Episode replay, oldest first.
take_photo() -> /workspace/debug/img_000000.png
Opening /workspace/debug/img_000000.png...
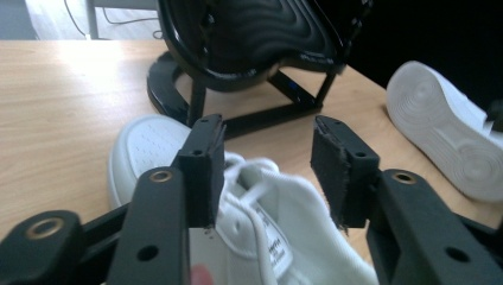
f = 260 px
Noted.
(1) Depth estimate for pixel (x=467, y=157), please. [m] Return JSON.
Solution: {"value_m": 0.380}
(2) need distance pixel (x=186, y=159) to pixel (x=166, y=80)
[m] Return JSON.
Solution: {"value_m": 0.339}
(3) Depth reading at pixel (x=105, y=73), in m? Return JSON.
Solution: {"value_m": 0.379}
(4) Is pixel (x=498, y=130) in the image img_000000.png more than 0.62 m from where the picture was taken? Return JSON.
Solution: {"value": false}
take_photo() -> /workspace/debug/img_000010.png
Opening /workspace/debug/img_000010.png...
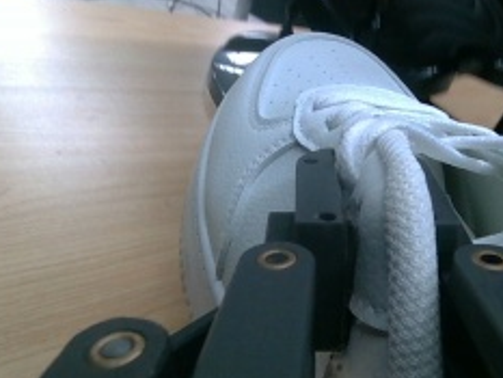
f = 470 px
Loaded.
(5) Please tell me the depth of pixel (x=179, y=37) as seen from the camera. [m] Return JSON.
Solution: {"value_m": 0.466}
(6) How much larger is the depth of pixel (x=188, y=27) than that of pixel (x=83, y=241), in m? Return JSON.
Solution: {"value_m": 0.256}
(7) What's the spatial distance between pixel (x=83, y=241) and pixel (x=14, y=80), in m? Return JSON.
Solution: {"value_m": 0.150}
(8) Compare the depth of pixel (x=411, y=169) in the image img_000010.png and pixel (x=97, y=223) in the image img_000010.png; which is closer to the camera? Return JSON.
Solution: {"value": "pixel (x=411, y=169) in the image img_000010.png"}
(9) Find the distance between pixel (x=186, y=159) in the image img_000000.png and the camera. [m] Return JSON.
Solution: {"value_m": 0.082}
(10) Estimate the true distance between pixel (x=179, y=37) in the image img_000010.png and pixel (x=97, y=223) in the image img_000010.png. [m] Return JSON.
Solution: {"value_m": 0.268}
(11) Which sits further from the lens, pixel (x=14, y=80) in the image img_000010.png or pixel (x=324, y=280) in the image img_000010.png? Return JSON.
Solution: {"value": "pixel (x=14, y=80) in the image img_000010.png"}
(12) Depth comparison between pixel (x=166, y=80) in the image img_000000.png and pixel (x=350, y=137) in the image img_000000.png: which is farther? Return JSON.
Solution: {"value": "pixel (x=166, y=80) in the image img_000000.png"}
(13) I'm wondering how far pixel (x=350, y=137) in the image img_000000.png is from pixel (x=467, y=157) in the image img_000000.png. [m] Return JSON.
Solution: {"value_m": 0.405}
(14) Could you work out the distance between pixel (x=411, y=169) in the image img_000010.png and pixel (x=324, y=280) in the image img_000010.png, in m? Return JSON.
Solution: {"value_m": 0.028}
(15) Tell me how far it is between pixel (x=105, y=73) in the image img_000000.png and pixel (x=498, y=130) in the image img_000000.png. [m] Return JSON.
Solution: {"value_m": 0.489}
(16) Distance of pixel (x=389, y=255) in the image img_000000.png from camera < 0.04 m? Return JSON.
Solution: {"value": false}
